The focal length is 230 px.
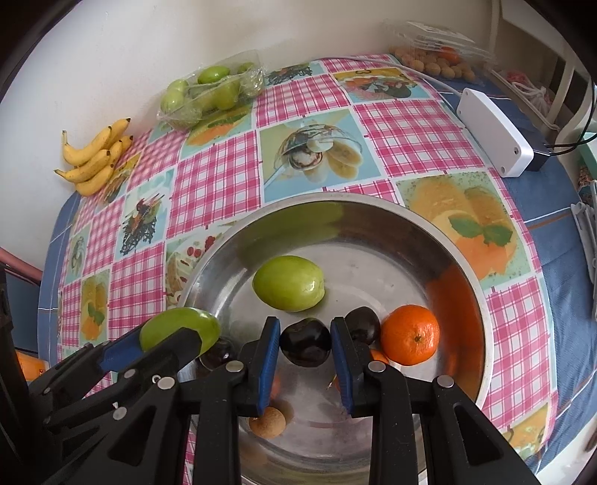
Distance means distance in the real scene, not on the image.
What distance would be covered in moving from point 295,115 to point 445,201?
204 mm

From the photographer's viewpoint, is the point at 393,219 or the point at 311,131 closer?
the point at 393,219

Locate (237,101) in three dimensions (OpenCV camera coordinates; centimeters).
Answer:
(-10.1, -24.8, 27.8)

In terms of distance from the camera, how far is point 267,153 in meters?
0.236

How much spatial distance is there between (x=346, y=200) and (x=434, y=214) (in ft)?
0.277

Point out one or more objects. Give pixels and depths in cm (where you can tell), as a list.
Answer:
- steel bowl (481, 298): 11.6 cm
- orange (410, 335): 12.1 cm
- white box (494, 130)
- dark plum (306, 341): 11.9 cm
- small brown round fruit (268, 421): 13.2 cm

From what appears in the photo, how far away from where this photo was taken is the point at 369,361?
3.32 inches

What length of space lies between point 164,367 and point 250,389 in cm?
5.3

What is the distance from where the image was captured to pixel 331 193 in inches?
6.46

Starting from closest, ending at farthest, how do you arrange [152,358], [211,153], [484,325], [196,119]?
[152,358] → [484,325] → [211,153] → [196,119]

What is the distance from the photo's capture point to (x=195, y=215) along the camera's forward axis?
0.232m

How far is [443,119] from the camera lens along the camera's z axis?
0.203m

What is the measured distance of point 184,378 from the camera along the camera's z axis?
148 mm

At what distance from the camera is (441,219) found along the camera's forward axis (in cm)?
17.1

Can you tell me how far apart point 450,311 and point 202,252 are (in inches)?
8.79

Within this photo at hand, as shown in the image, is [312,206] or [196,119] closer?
[312,206]

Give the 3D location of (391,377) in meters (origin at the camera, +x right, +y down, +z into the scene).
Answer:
(0.033, 0.042, 0.072)

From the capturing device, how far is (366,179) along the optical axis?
19.9 cm
